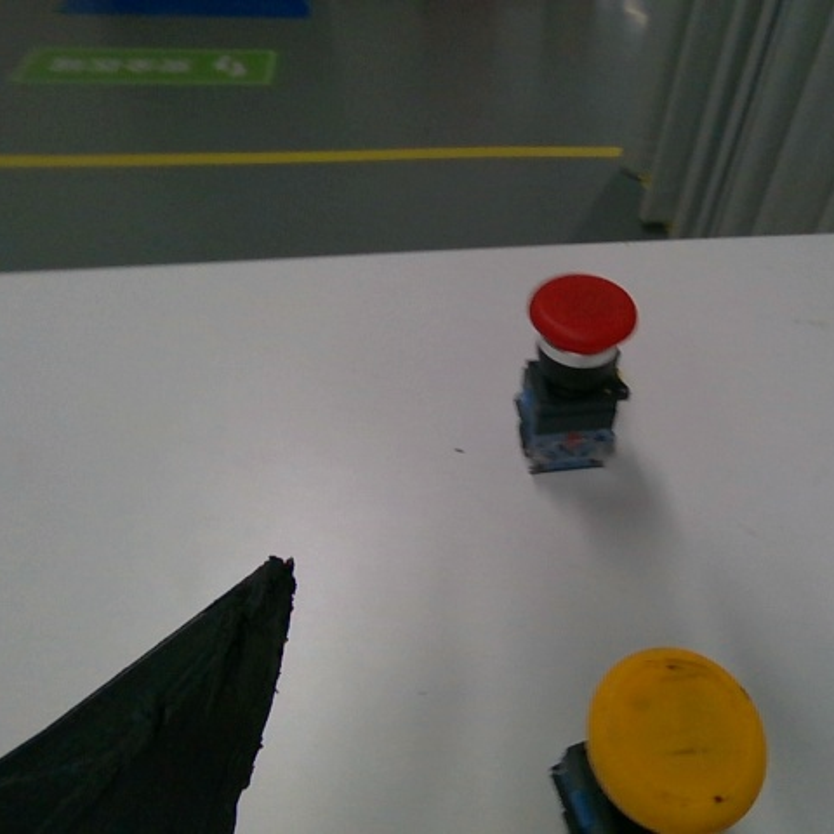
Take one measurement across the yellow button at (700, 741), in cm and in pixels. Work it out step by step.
Physical span ≈ 3.7 cm
Endpoints: (586, 741), (765, 741)
Apparent span = 765 − 586 = 179 px
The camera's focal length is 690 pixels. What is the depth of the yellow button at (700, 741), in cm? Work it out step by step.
Distance from the camera = focal length × physical span ÷ apparent span = 690 × 3.7 ÷ 179 = 14.3 cm
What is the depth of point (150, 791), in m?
0.07
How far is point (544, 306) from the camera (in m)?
0.23
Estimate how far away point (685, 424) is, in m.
0.30
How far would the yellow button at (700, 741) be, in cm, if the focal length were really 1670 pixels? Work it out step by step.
Distance from the camera = focal length × physical span ÷ apparent span = 1670 × 3.7 ÷ 179 = 34.5 cm
